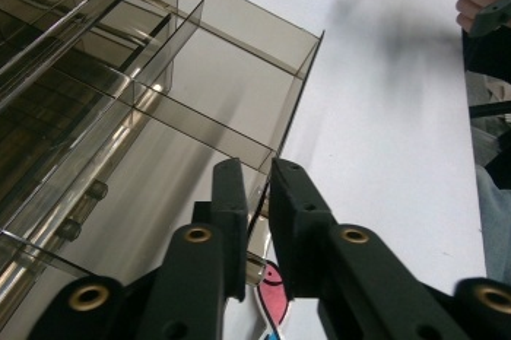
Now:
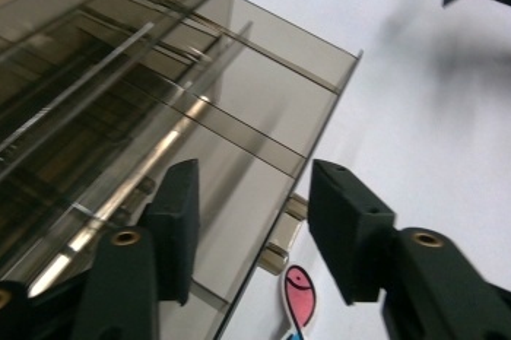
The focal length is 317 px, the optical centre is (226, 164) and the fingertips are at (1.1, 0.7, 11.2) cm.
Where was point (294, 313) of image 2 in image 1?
[269, 311]
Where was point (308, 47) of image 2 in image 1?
[266, 27]
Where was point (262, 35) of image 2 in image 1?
[214, 14]
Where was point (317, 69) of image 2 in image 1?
[277, 51]
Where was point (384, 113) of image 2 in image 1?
[341, 95]
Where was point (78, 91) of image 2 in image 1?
out of view
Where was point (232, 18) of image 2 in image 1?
out of view
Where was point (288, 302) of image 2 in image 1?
[261, 301]
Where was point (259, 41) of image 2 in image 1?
[211, 21]
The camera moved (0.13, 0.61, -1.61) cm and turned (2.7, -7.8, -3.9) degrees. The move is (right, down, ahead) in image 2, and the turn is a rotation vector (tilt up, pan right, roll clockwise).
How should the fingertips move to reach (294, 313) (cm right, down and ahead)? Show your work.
In image 1: (269, 311)
Lens distortion: small
With the camera's turn undone = (269, 311) rotated by (-2.7, 7.8, 3.9) degrees = (304, 338)
Disparity in y = 338 - 313 = 25 px
Pixels from centre = 338 - 164 = 174 px
Depth = (focal length × move down - pixels from centre × move ahead) / disparity = (317 × 0.61 - 174 × (-1.61)) / 25 = (193.37 - (-280.14)) / 25 = 473.51 / 25 = 18.9 cm
Right of the camera = (x - centre x) × depth / focal length = (294 - 226) × 18.9 / 317 = 4.1 cm
Down from the camera = (y - centre y) × depth / focal length = (313 - 164) × 18.9 / 317 = 8.9 cm
From the fingertips = (right, down, depth) - fingertips = (4.1, 8.9, 18.9) - (1.1, 0.7, 11.2) = (3.0, 8.2, 7.7) cm
Between the fingers? no
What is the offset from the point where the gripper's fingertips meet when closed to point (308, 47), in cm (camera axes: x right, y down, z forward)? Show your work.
In image 1: (266, 27)
Lens distortion: small
With the camera's turn undone = (266, 27) rotated by (-2.7, 7.8, 3.9) degrees = (319, 45)
Disparity in x = 319 - 308 = 11 px
Pixels from centre = 319 - 226 = 93 px
Depth = (focal length × move right - pixels from centre × move ahead) / disparity = (317 × 0.13 - 93 × (-1.61)) / 11 = (41.21 - (-149.73)) / 11 = 190.94 / 11 = 17.4 cm
Right of the camera = (x - centre x) × depth / focal length = (308 - 226) × 17.4 / 317 = 4.5 cm
Down from the camera = (y - centre y) × depth / focal length = (47 - 164) × 17.4 / 317 = -6.4 cm
From the fingertips = (right, down, depth) - fingertips = (4.5, -6.4, 17.4) - (1.1, 0.7, 11.2) = (3.4, -7.1, 6.2) cm
Between the fingers? no
